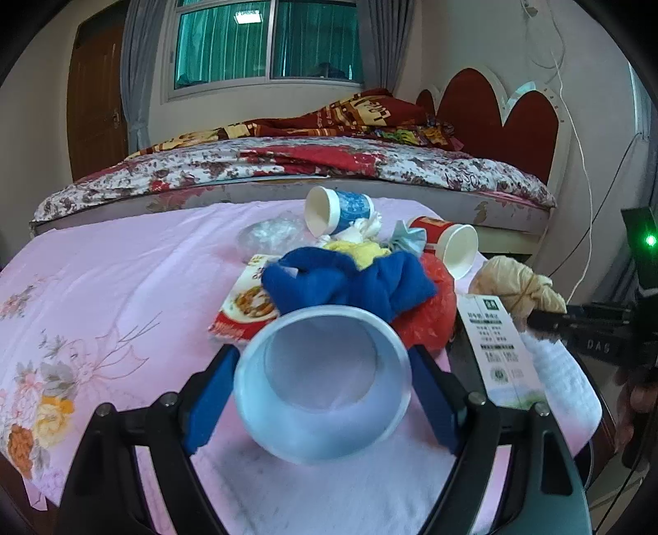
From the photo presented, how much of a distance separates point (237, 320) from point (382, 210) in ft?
1.20

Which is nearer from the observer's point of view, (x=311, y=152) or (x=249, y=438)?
(x=249, y=438)

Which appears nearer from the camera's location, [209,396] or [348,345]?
[209,396]

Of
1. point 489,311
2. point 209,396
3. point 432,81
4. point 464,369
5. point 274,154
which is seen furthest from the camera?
point 432,81

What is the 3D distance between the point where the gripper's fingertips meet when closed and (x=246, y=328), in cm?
6.5

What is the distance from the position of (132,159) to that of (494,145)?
1.79 m

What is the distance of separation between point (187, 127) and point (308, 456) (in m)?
2.15

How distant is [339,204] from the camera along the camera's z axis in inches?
12.54

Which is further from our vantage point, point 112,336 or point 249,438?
point 112,336

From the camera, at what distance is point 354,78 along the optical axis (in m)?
1.56

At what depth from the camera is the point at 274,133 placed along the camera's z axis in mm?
1126

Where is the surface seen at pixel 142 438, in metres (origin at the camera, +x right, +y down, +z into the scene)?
(-0.057, 0.051, 0.054)

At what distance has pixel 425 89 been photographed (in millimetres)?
1374

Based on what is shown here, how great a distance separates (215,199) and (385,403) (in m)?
0.54

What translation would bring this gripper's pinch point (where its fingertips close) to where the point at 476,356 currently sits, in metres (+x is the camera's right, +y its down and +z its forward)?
(0.105, 0.015, 0.010)

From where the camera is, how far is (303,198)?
0.54 meters

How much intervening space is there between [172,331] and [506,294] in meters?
0.31

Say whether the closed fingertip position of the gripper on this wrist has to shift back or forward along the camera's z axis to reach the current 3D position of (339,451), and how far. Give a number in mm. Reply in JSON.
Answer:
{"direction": "back", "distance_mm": 32}

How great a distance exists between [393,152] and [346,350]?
0.64 meters

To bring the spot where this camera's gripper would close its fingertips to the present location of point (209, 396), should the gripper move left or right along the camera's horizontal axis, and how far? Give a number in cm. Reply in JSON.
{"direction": "left", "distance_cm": 4.0}

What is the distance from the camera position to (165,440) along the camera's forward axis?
1.97 inches

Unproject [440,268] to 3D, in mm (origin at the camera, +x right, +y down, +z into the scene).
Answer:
(108, -11, 209)

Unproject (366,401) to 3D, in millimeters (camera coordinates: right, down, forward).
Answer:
(24, 65, 123)

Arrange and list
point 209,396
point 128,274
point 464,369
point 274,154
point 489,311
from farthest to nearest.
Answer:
point 274,154
point 128,274
point 489,311
point 464,369
point 209,396

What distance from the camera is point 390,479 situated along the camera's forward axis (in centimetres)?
11.2

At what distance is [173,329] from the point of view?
0.20 meters

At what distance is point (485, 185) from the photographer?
595 mm
